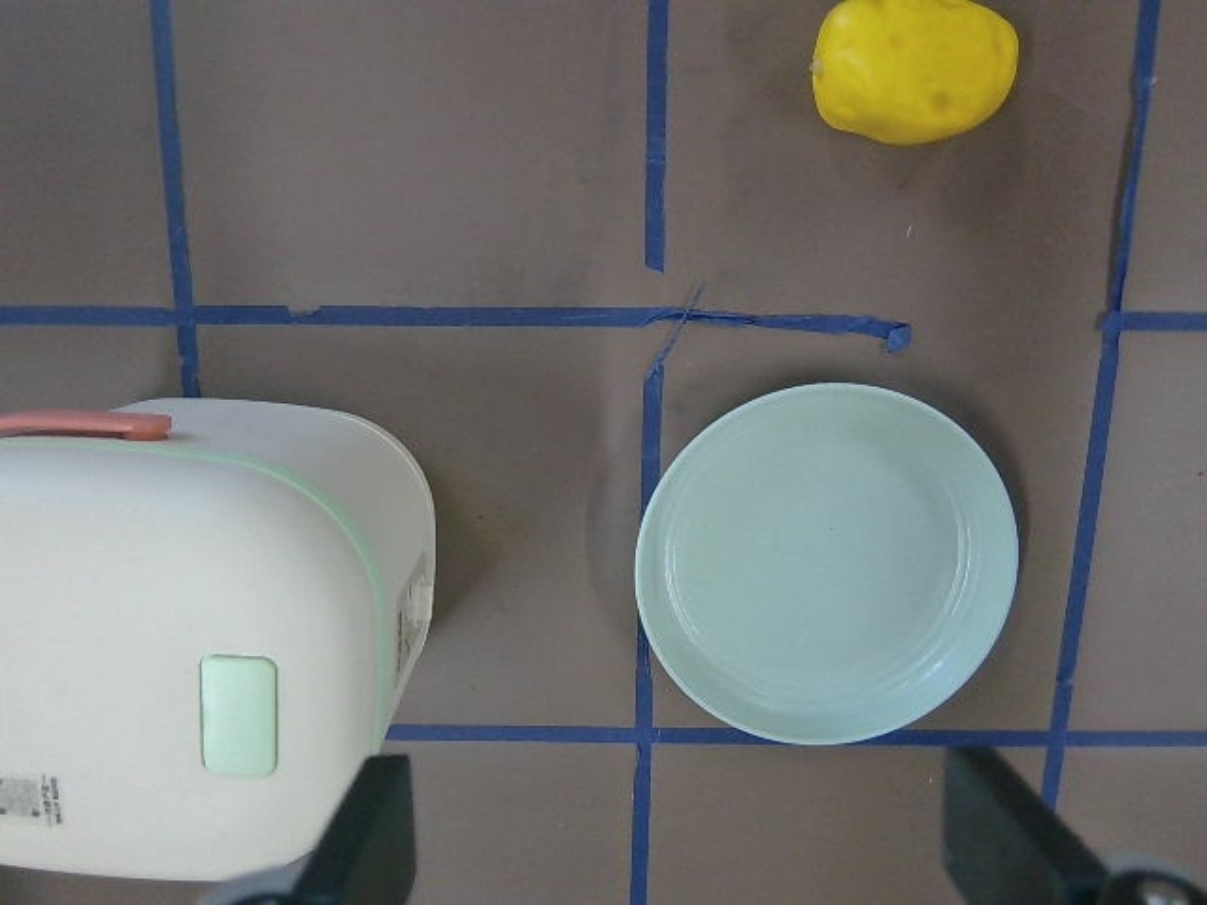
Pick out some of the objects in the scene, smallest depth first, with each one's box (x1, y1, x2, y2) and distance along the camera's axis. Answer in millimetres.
1. white plastic appliance: [0, 400, 436, 880]; 292 mm
2. yellow bell pepper: [811, 0, 1018, 145]; 374 mm
3. light green plate: [636, 385, 1018, 745]; 471 mm

